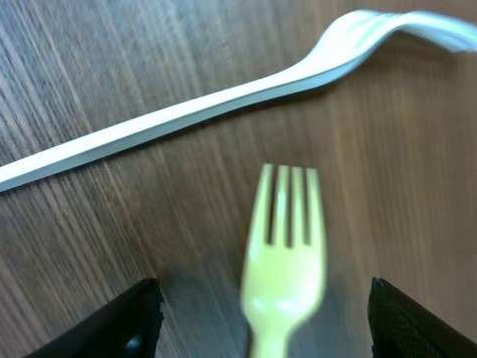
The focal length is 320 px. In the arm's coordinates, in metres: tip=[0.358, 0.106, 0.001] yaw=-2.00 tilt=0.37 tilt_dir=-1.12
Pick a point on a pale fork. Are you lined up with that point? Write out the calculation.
Pale fork: pixel (284, 260)
Going straight down, the gripper lands at: (257, 281)
Gap right in the image ≈ 0.009 m
Gap up in the image ≈ 0.007 m
Image right, in the arm's axes = (cos(yaw), sin(yaw)) = (cos(-2.00), sin(-2.00)) = (-0.416, -0.909)
Image up, in the arm's axes = (-sin(yaw), cos(yaw)) = (0.909, -0.416)
Move = gap right × image right + gap up × image up = 0.009 × (-0.416, -0.909) + 0.007 × (0.909, -0.416) = (0.003, -0.011) m
Goal = tip + move = (0.358, 0.106) + (0.003, -0.011) = (0.361, 0.095) m
Length of the move = √(0.003² + (-0.011)²) = 0.011 m
Lined up (within 0.02 m)? 0.011 < 0.02, so yes
